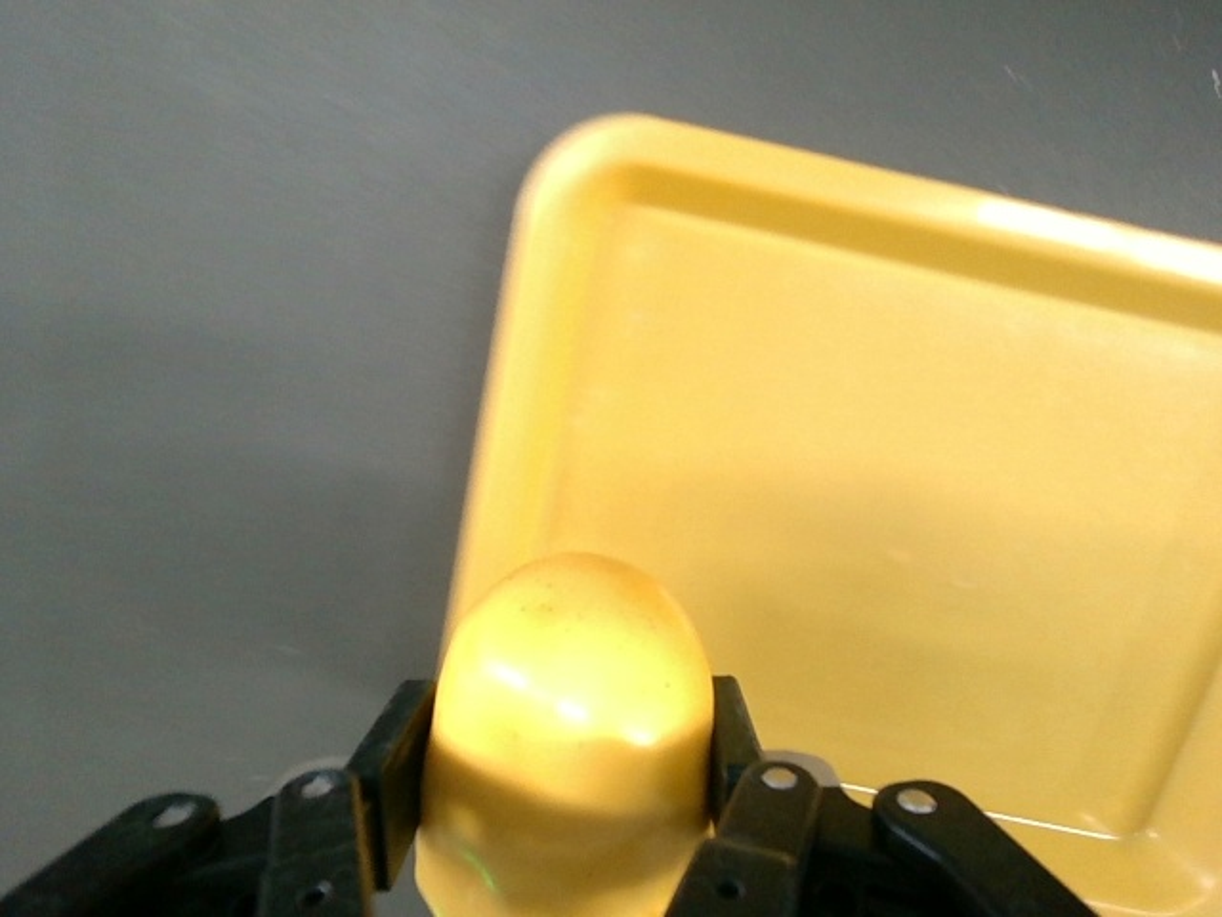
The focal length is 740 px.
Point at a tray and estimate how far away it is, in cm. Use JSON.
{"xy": [898, 419], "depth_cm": 28.2}
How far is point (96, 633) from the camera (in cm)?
31.3
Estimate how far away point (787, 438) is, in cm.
28.5
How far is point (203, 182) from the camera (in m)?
0.271
